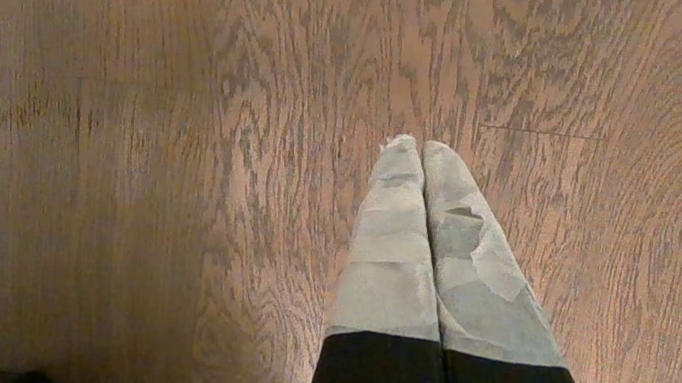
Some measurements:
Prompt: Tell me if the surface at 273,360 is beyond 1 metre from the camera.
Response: no

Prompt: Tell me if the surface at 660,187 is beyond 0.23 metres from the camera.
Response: yes

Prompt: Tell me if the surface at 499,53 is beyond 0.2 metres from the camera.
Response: yes

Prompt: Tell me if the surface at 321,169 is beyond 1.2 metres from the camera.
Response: no

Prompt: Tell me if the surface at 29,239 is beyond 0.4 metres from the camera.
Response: yes

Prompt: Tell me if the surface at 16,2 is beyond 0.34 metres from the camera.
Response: yes

